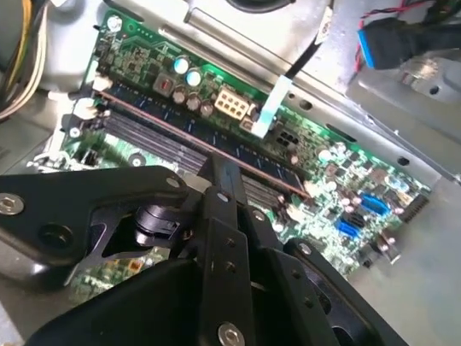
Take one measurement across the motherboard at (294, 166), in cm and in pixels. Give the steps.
Actual span ≈ 23.4 cm
Edges: (93, 91), (416, 211)
Span in the image = √((416 - 93)² + (211 - 91)²) = 345 px
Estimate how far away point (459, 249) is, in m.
0.207
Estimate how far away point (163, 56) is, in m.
0.197
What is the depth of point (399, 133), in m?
0.153
